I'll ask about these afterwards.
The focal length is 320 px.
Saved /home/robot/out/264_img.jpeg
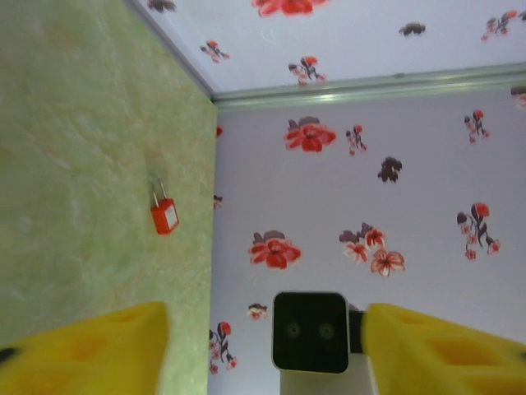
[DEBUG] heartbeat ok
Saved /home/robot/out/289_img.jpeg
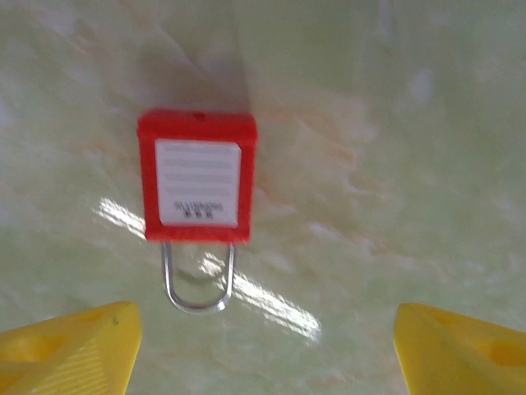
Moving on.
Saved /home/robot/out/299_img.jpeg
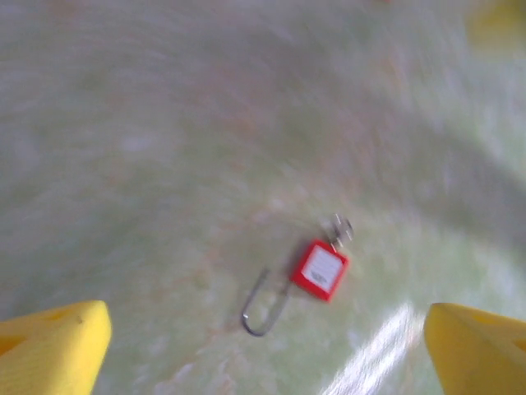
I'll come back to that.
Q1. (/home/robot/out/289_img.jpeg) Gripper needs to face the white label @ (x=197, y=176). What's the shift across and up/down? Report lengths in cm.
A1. left 2.4 cm, then up 2.5 cm

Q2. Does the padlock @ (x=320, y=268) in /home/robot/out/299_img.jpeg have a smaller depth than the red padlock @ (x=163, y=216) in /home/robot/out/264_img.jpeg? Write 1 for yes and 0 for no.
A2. 1

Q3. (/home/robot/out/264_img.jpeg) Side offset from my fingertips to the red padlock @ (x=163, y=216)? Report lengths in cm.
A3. left 15.8 cm

